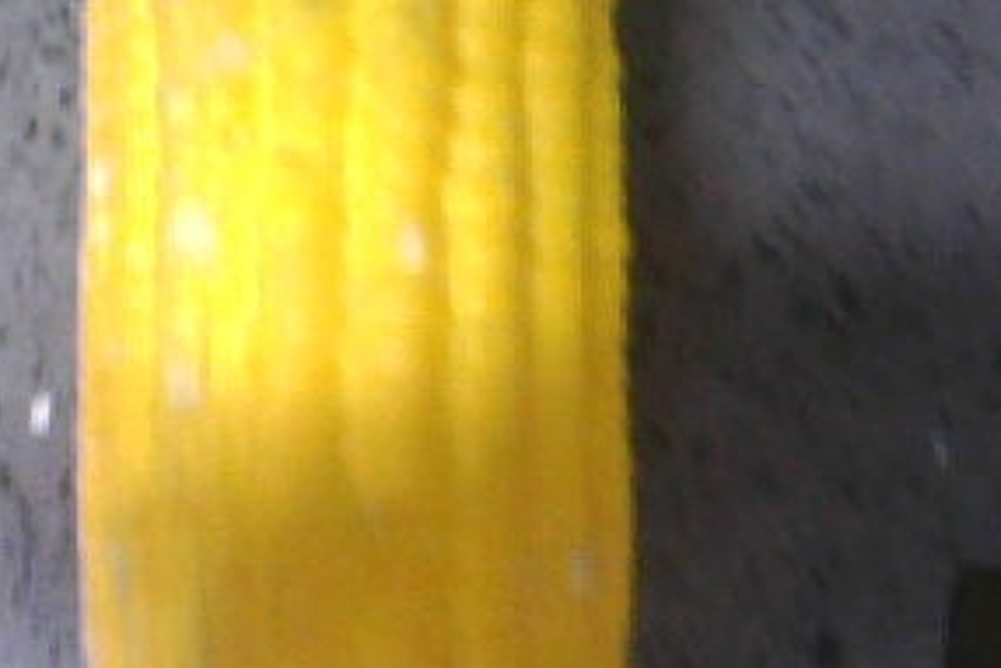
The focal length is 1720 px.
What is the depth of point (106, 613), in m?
0.151
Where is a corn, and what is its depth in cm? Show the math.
Position in the image: (355, 466)
Opposite edges: (85, 197), (621, 197)
Span in the image = 621 - 85 = 536 px
True span ≈ 4.8 cm
Depth = focal length * true span / span in the image = 1720 * 4.8 / 536 = 15.4 cm
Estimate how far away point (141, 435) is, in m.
0.147
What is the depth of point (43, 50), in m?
0.189
